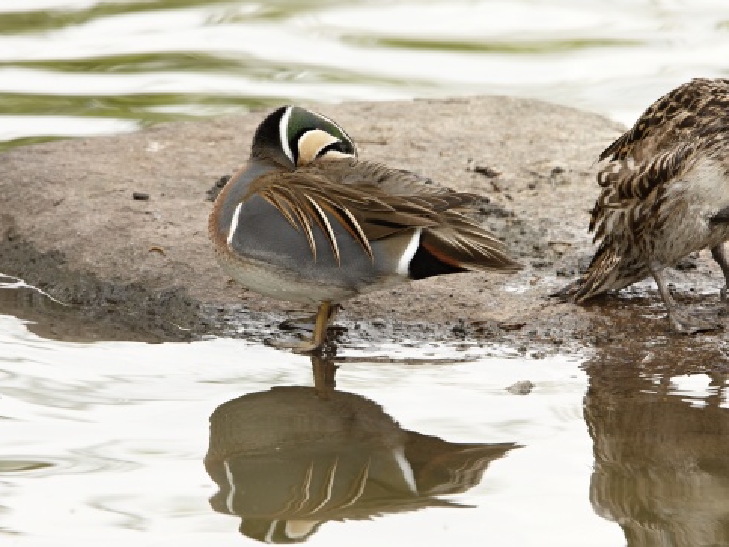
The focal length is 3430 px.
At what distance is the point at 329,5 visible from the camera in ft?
82.6

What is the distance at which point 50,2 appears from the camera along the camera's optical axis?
24774mm

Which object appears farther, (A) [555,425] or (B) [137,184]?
(B) [137,184]

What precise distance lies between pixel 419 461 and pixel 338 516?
892mm

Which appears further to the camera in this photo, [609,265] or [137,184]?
[137,184]

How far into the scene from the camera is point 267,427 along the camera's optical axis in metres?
12.7

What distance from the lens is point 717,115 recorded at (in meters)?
14.2

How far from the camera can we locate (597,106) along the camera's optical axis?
22.2 meters

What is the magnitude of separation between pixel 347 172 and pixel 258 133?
567mm

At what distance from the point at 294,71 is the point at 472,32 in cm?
205

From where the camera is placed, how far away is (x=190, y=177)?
17467mm

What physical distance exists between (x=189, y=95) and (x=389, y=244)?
843cm

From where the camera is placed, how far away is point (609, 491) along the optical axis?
11535 mm

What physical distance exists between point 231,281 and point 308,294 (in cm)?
148

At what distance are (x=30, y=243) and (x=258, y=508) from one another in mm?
5045

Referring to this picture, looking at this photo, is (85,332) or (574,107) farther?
(574,107)

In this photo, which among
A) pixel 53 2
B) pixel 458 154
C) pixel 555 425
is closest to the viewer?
pixel 555 425

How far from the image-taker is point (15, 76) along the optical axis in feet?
73.3

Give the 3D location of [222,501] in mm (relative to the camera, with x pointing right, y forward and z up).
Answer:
(-474, 11434, -757)

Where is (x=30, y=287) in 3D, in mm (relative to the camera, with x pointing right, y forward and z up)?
(-1523, 15680, -62)

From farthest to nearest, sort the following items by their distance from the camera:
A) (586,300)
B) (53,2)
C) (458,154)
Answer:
(53,2), (458,154), (586,300)

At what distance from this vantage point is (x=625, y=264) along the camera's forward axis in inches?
575

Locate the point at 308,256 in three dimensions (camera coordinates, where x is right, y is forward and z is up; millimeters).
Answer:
(-225, 13678, 66)
